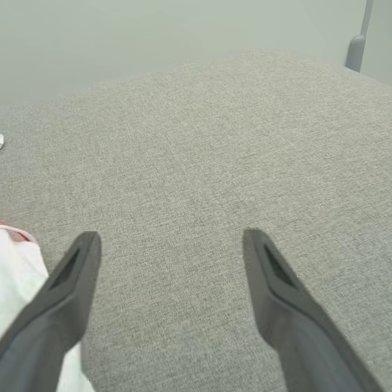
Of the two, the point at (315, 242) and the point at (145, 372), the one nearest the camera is the point at (145, 372).
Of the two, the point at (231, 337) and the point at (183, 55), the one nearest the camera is the point at (231, 337).
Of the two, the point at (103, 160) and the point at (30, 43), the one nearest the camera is the point at (103, 160).
